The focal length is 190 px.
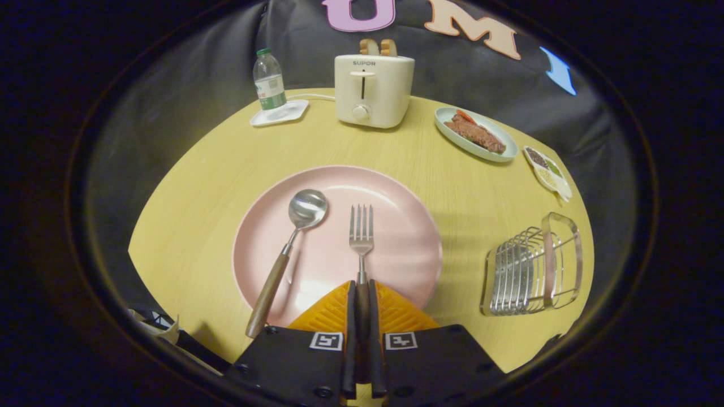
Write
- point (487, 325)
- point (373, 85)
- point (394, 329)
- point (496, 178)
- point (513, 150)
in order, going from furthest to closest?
point (513, 150) → point (496, 178) → point (373, 85) → point (487, 325) → point (394, 329)

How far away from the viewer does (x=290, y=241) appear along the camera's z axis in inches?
6.75

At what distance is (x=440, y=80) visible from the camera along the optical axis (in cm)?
44.6

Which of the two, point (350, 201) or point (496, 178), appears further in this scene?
point (496, 178)

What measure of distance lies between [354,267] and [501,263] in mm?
158

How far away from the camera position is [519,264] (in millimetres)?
126

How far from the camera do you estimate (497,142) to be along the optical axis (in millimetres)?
250

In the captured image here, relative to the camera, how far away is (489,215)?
0.222m

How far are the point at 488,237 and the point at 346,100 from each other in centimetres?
33.3

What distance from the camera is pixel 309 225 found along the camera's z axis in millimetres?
191

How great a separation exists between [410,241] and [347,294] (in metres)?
0.097

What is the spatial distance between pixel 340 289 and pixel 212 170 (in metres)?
0.339

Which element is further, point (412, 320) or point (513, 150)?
point (513, 150)

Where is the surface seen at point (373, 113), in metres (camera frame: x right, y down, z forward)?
(0.012, -0.192, 0.280)

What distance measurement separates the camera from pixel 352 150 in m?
0.283

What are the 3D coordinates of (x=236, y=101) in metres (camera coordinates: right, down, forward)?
(-0.563, -0.546, 0.508)

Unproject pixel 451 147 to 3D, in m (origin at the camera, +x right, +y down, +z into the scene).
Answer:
(0.162, -0.136, 0.305)

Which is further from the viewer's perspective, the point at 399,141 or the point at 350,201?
the point at 399,141

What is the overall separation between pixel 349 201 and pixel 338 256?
0.075 metres

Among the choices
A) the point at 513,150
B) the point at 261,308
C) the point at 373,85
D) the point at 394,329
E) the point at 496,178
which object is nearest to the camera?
the point at 394,329

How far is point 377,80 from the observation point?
0.220 metres

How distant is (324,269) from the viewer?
172 mm

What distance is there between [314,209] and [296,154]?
0.143 metres
